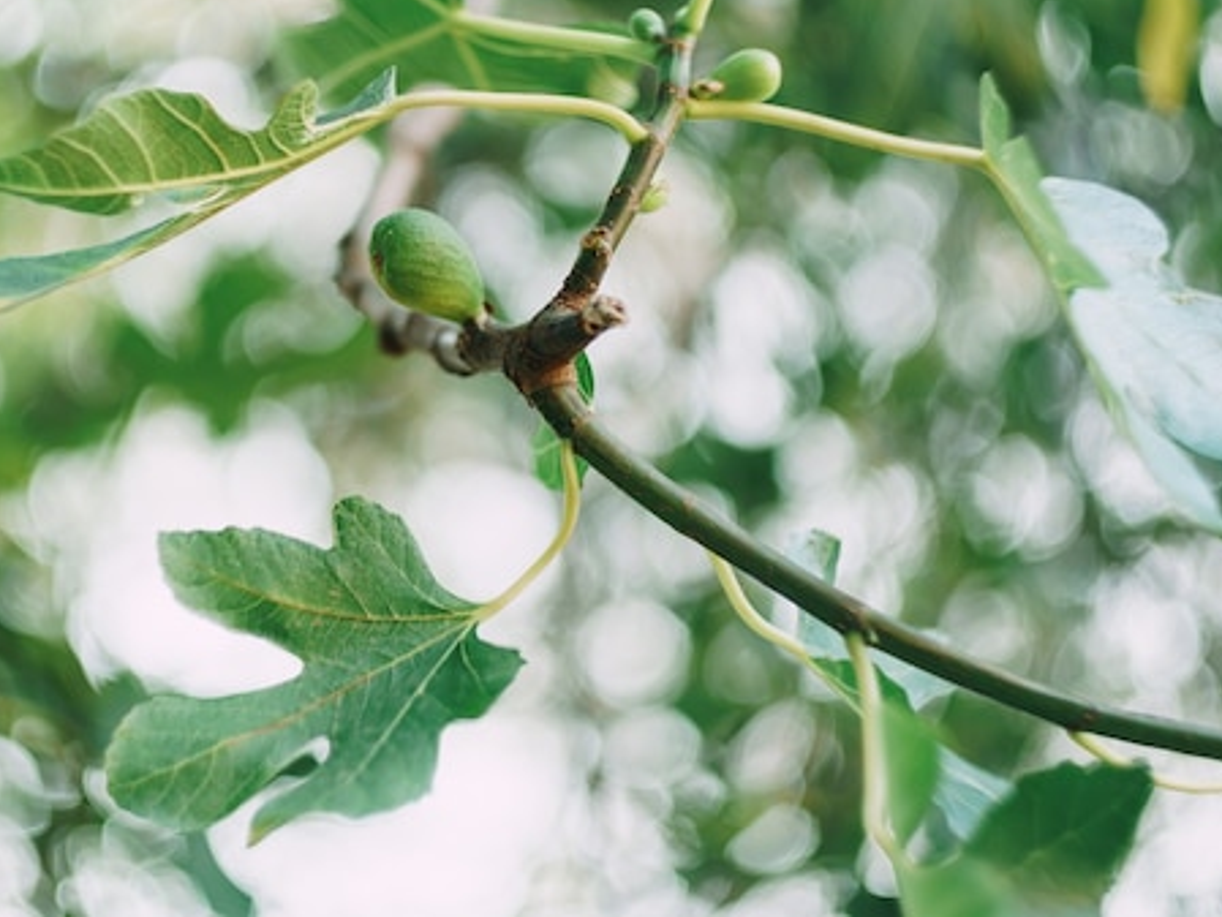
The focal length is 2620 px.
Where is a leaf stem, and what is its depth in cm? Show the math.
Pixel: (836, 131)
Opposite edges: (689, 102), (986, 161)
Apparent size = √((986 - 689)² + (161 - 102)²) = 303 px
Real size ≈ 7.3 cm
Distance from the camera = focal length × real size / apparent size = 2620 × 7.3 / 303 = 63.1 cm
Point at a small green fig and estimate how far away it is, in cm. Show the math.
Pixel: (425, 265)
Opposite edges: (379, 221), (480, 314)
Apparent size = √((480 - 379)² + (314 - 221)²) = 137 px
Real size ≈ 3.1 cm
Distance from the camera = focal length × real size / apparent size = 2620 × 3.1 / 137 = 59.3 cm
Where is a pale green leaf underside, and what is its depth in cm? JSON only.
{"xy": [129, 178], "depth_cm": 61.3}
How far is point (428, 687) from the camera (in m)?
0.619
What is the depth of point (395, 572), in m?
0.627
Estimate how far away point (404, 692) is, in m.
0.617
